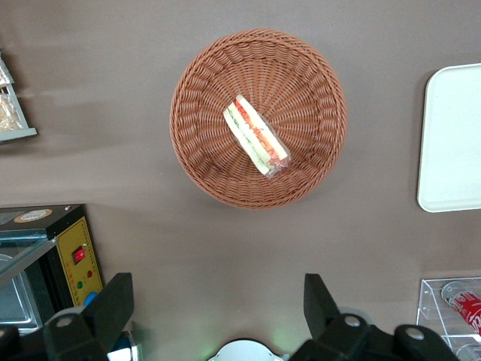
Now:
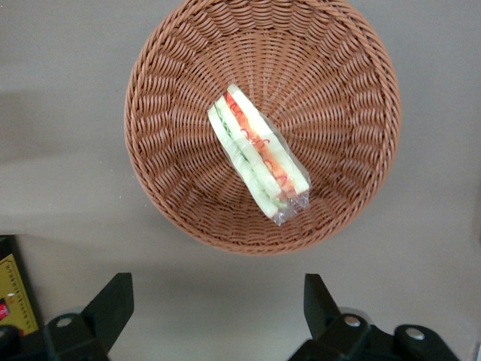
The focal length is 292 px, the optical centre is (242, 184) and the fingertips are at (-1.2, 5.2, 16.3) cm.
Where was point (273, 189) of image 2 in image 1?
[266, 157]
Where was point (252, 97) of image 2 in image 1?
[252, 102]
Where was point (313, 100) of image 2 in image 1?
[292, 103]
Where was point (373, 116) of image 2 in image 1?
[330, 113]
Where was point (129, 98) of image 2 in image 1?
[173, 104]
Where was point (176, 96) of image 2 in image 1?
[202, 103]
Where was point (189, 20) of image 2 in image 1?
[212, 56]
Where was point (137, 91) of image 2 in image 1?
[179, 100]
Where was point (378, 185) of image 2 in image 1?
[335, 159]
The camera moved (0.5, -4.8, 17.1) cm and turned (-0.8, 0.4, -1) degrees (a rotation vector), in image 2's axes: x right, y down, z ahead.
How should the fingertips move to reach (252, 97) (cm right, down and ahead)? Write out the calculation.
Same point in image 1: (252, 102)
Lens distortion: small
With the camera's turn undone = (252, 102) rotated by (0.8, -0.4, 1) degrees = (251, 98)
Disparity in x = 251 - 252 = -1 px, too small to triangulate
Depth ≈ 33.8 cm
Right of the camera = (x - centre x) · depth / focal length = (252 - 242) · 33.8 / 292 = 1.2 cm
Down from the camera = (y - centre y) · depth / focal length = (97 - 184) · 33.8 / 292 = -10.1 cm
Offset = (right, down, depth) - fingertips = (1.2, -10.1, 33.8) - (-1.2, 5.2, 16.3) = (2.4, -15.3, 17.5) cm
Between the fingers? no
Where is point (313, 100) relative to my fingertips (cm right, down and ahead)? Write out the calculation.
Same point in image 1: (292, 103)
Lens distortion: small
With the camera's turn undone = (292, 103) rotated by (0.8, -0.4, 1) degrees = (292, 100)
Disparity in x = 292 - 313 = -21 px
Pixels from centre = 292 - 242 = 50 px
Depth = (focal length · move right - pixels from centre · move ahead) / disparity = (292 · 0.5 - 50 · 17.1) / (-21) = (146 - 855) / (-21) = -709 / (-21) = 33.8 cm
Right of the camera = (x - centre x) · depth / focal length = (313 - 242) · 33.8 / 292 = 8.2 cm
Down from the camera = (y - centre y) · depth / focal length = (100 - 184) · 33.8 / 292 = -9.7 cm
Offset = (right, down, depth) - fingertips = (8.2, -9.7, 33.8) - (-1.2, 5.2, 16.3) = (9.4, -14.9, 17.5) cm
Between the fingers? no
